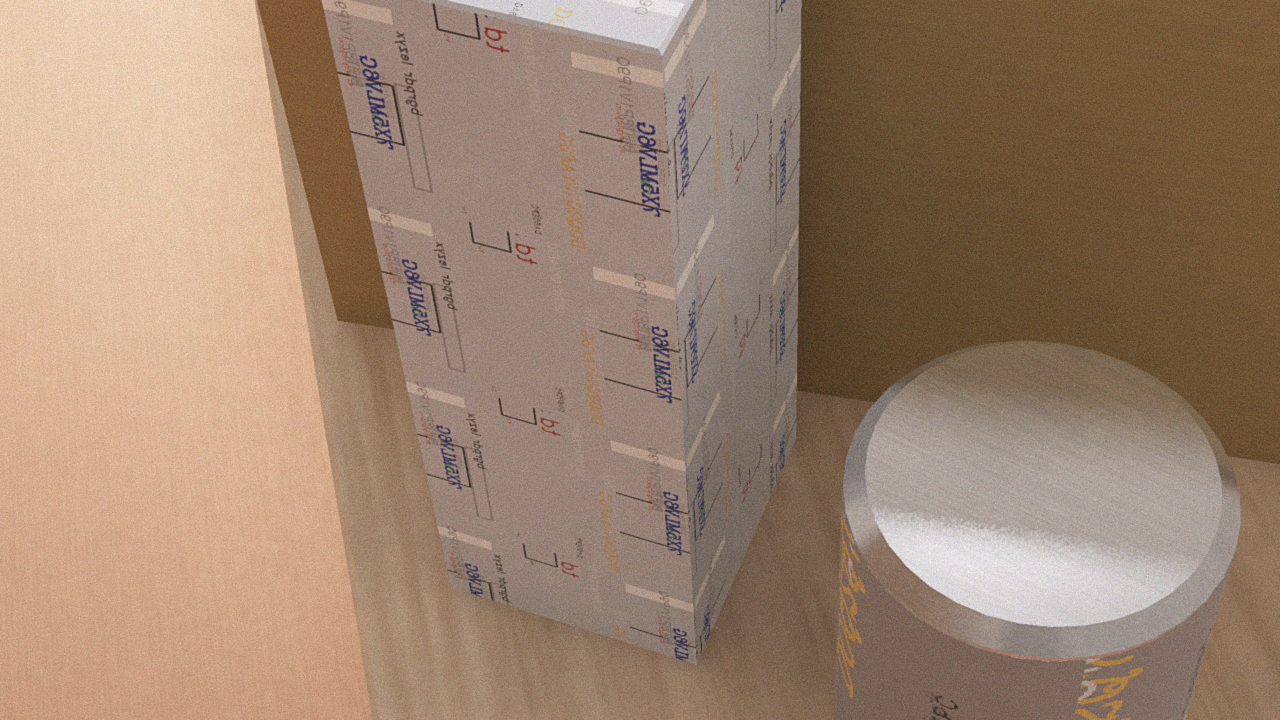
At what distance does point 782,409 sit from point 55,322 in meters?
0.980

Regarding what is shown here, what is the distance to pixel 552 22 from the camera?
34.4 cm

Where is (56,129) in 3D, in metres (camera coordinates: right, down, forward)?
(-0.432, -0.171, 1.505)

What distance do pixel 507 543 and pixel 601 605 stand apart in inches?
1.07

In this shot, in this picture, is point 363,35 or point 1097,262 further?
point 1097,262

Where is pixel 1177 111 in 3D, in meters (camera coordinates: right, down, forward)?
(0.115, -0.053, 0.436)

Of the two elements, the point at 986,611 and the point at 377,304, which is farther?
the point at 377,304

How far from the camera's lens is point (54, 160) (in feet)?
4.868

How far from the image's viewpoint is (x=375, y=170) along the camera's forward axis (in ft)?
1.281

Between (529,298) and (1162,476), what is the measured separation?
0.414ft

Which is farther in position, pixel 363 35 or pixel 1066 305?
pixel 1066 305

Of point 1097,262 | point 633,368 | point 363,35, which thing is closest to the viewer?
point 363,35

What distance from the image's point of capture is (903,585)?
370 millimetres

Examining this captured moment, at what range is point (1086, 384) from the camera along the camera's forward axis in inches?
15.54

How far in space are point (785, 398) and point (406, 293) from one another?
122 millimetres

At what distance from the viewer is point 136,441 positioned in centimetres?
131.1

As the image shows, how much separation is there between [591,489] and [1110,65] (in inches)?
5.65

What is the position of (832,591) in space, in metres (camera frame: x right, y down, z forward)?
(0.047, 0.057, 0.498)

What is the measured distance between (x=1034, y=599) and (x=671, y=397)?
0.282ft

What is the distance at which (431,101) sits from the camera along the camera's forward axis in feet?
1.211

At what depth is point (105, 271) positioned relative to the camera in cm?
140.9

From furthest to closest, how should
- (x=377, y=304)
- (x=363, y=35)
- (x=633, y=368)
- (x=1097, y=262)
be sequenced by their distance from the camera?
1. (x=377, y=304)
2. (x=1097, y=262)
3. (x=633, y=368)
4. (x=363, y=35)

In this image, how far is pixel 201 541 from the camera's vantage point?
4.125ft
